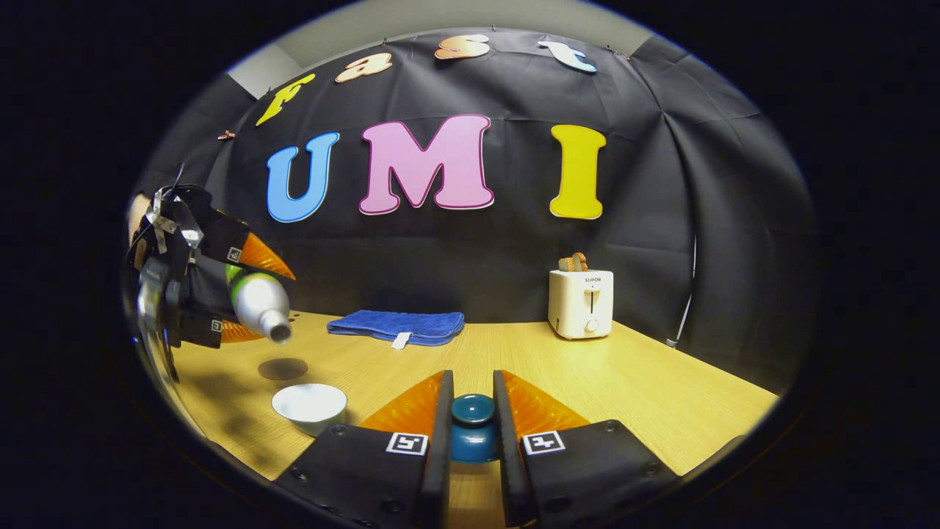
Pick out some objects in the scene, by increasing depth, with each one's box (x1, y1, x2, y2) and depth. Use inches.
white toaster: [548, 270, 613, 339], 18.4 in
blue towel: [327, 310, 464, 346], 22.1 in
pink letter M: [359, 115, 494, 215], 22.1 in
yellow letter I: [549, 125, 606, 220], 22.8 in
blue letter U: [267, 132, 339, 223], 23.2 in

